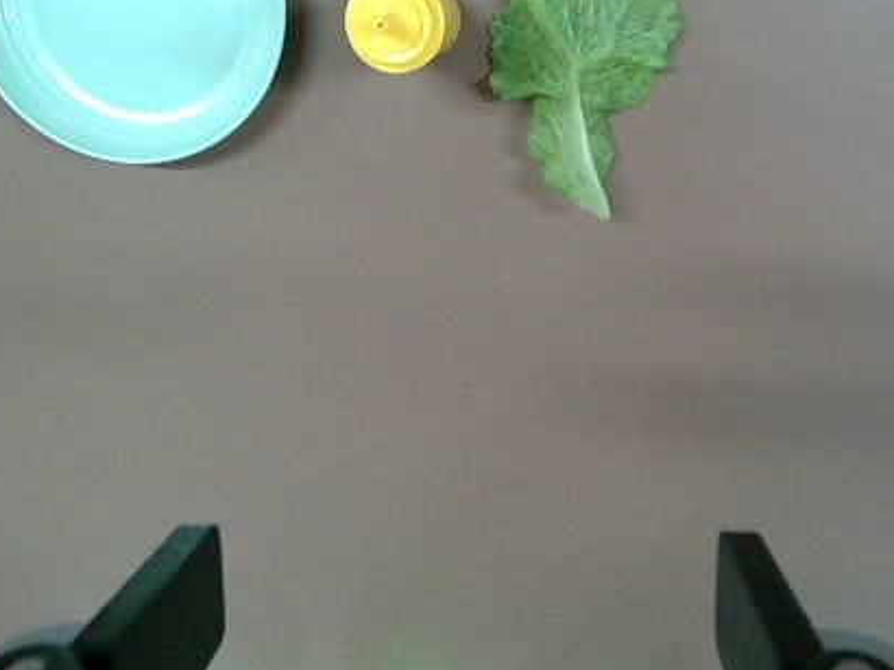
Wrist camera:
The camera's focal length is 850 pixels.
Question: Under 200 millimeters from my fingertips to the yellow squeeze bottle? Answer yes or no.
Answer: no

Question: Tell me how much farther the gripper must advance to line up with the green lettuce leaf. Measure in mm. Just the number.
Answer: 376

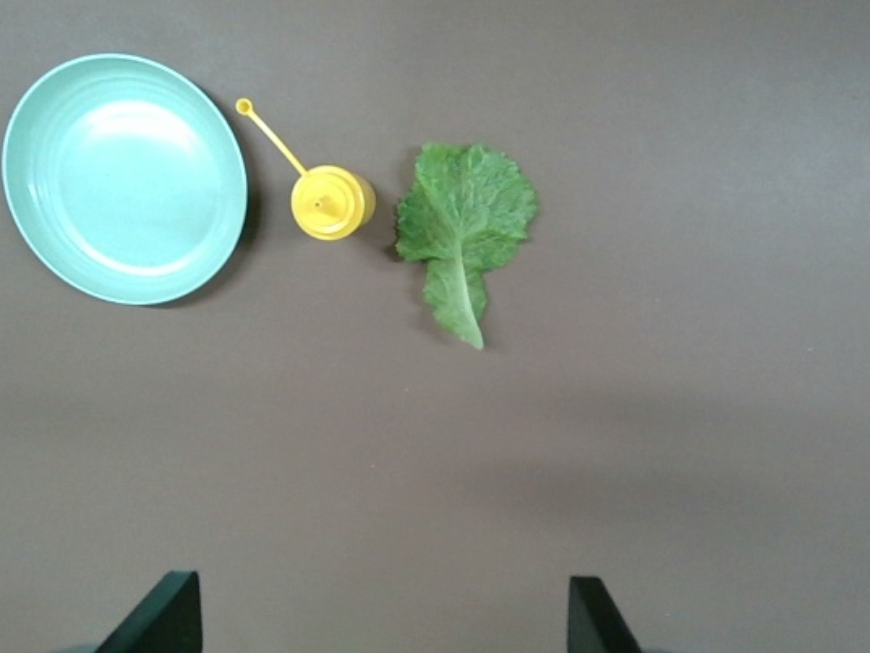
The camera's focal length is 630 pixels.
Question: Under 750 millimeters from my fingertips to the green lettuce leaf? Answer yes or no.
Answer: yes

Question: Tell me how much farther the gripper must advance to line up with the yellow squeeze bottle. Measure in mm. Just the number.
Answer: 249

